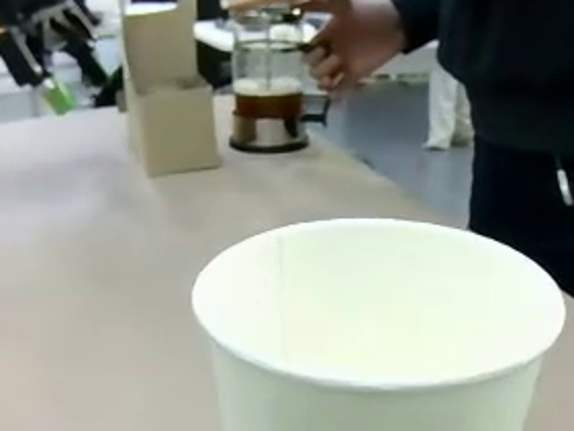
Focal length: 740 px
> What's the range from the camera to the surface at (33, 133)? (in cm) Roughly is fine. Tell me briefly.
103 cm.
> What's the depth of the surface at (103, 221) in this frame? (in cm) Roughly is fine. Tell me briefly.
Somewhere near 69 cm.
> Estimate the camera's range to the surface at (299, 215). (in cm) Roughly is fine. Tell me briefly.
Its depth is about 70 cm.
> Let me know whether the surface at (246, 231) is farther from the camera than 100 cm. (Y/N)
N
